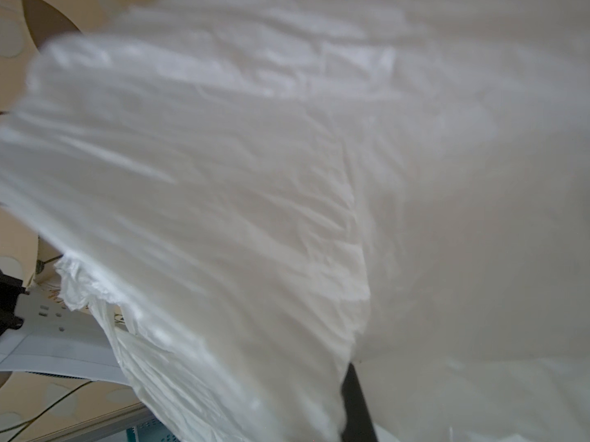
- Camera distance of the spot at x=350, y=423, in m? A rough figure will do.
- 0.07 m
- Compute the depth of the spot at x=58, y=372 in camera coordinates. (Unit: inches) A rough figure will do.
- 14 in
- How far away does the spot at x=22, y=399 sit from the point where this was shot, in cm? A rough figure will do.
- 67 cm
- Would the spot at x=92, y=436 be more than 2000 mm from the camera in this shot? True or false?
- False
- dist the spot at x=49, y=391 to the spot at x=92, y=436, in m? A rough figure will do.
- 0.14 m
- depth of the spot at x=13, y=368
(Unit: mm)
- 319 mm
